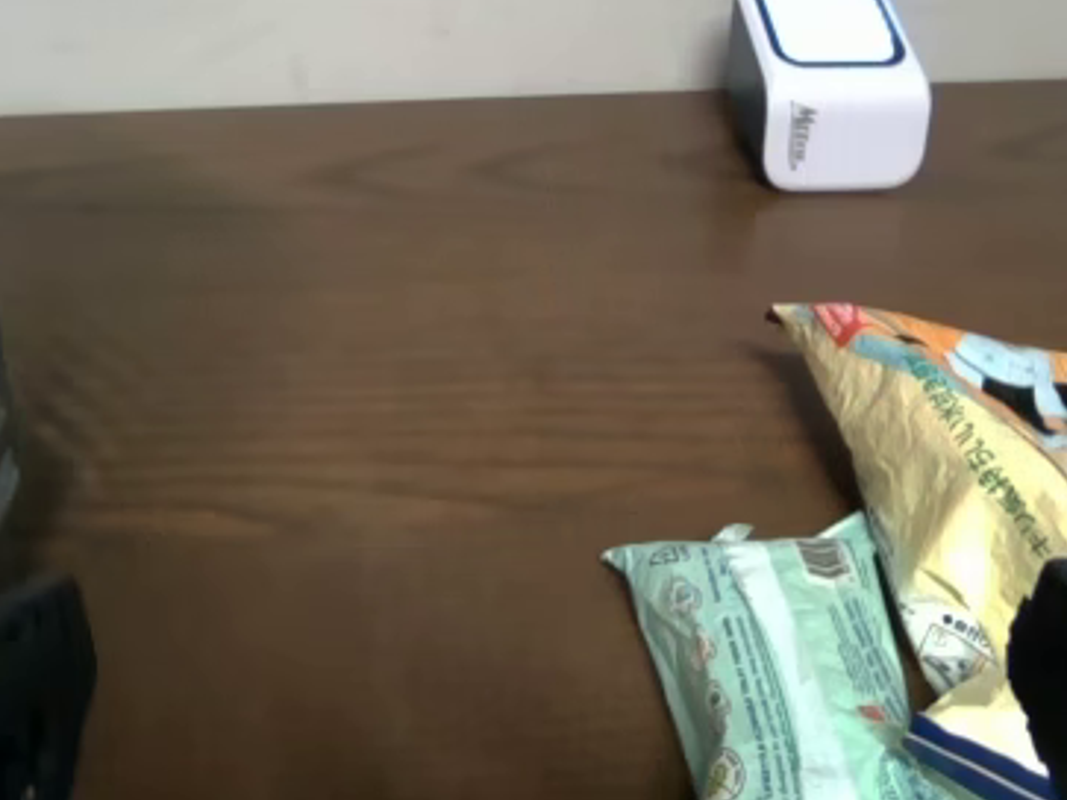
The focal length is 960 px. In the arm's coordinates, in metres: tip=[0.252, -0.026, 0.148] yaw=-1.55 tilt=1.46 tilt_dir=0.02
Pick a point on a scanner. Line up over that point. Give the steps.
Scanner: at (830, 80)
Going straight down, the gripper lands: below the picture
Gap right in the picture ≈ 0.141 m
Gap up in the picture ≈ 0.388 m
Picture right, in the arm's axes = (cos(yaw), sin(yaw)) = (cos(-1.55), sin(-1.55)) = (0.021, -1.000)
Picture up, in the arm's axes = (-sin(yaw), cos(yaw)) = (1.000, 0.021)
Move = gap right * picture right + gap up * picture up = 0.141 * (0.021, -1.000) + 0.388 * (1.000, 0.021) = (0.391, -0.133) m
New position = tip + move = (0.252, -0.026) + (0.391, -0.133) = (0.643, -0.159) m
Length of the move = sqrt(0.391^2 + (-0.133)^2) = 0.413 m
Lined up before moving (within 0.02 m)? 0.413 >= 0.02, so no
